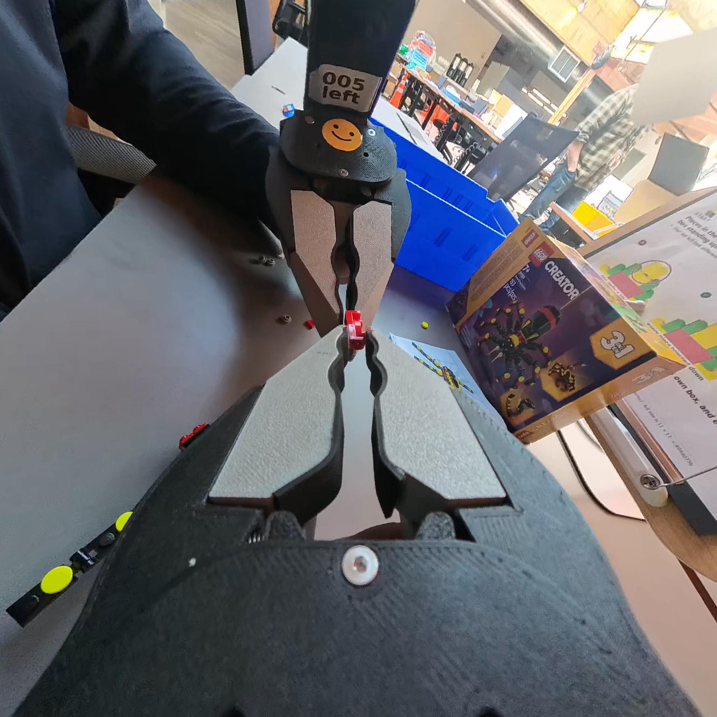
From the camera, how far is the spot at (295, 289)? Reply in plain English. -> The depth is 0.297 metres.
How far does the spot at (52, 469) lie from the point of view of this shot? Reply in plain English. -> Roughly 0.140 metres.
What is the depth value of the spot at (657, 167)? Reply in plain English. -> Depth: 1.579 metres.
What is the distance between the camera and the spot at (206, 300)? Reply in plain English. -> Close to 0.240 metres.
